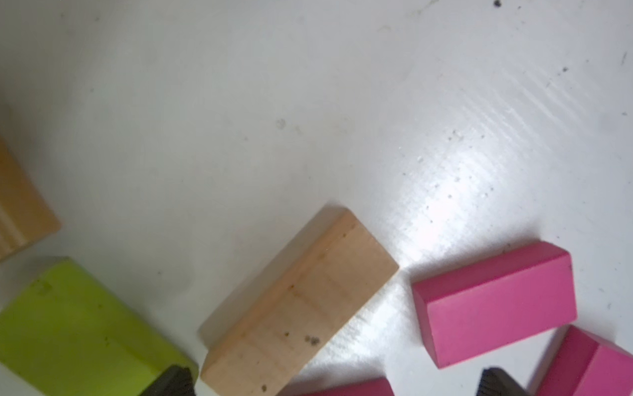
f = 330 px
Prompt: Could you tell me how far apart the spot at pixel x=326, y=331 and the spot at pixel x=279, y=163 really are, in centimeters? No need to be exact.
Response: Roughly 6 cm in a straight line.

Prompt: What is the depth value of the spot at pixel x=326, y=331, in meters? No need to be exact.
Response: Roughly 0.12 m from the viewpoint.

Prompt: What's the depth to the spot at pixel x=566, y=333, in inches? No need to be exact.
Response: 5 in or so.

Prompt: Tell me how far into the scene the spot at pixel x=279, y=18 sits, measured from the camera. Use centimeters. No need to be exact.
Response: It's roughly 11 cm from the lens.

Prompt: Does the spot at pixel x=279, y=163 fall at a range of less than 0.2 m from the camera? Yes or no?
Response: Yes

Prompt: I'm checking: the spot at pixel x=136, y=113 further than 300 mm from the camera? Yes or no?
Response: No

